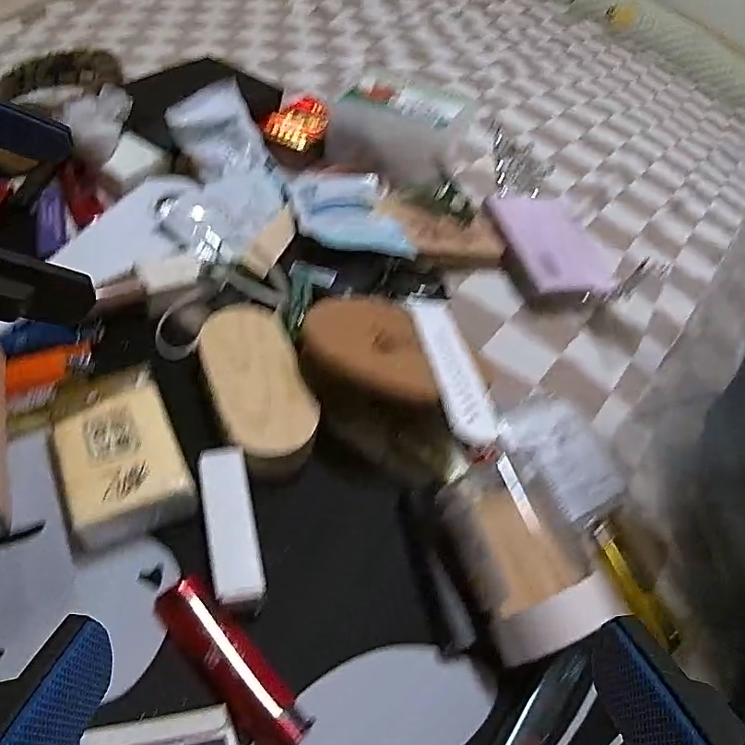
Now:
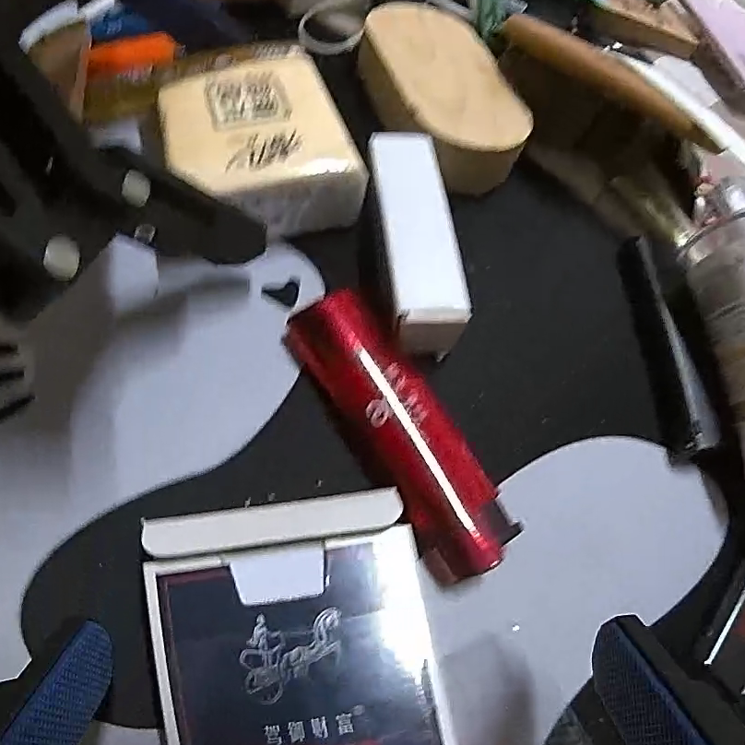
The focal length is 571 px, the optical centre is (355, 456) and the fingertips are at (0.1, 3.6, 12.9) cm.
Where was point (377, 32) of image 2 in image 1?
[206, 347]
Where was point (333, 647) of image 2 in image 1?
out of view
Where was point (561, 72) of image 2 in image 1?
[336, 378]
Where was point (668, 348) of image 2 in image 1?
[430, 576]
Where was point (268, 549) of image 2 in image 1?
out of view
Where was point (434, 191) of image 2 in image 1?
[242, 499]
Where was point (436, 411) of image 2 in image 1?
[251, 651]
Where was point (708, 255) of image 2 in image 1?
[455, 503]
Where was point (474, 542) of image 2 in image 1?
[281, 733]
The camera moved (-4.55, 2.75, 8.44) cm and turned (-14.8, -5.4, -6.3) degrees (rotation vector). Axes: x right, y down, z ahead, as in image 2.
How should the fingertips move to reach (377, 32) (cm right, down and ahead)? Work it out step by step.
In image 1: (206, 347)
Lens distortion: too large to triangulate
Depth ≈ 16.4 cm
Right of the camera ≈ 0.8 cm
Down from the camera ≈ -15.3 cm
From the fingertips = (right, down, depth) - fingertips = (0.8, -15.3, 16.4) - (0.1, 3.6, 12.9) = (0.7, -18.9, 3.5) cm
If I closed now, would that point be between the fingertips? no
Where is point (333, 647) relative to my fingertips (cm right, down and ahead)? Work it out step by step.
In image 1: out of view, so can't triangulate
Depth ≈ 11.1 cm
Right of the camera ≈ -0.4 cm
Down from the camera ≈ 3.9 cm
From the fingertips = (right, down, depth) - fingertips = (-0.4, 3.9, 11.1) - (0.1, 3.6, 12.9) = (-0.5, 0.3, -1.8) cm
If I closed now, would that point be between the fingertips? yes
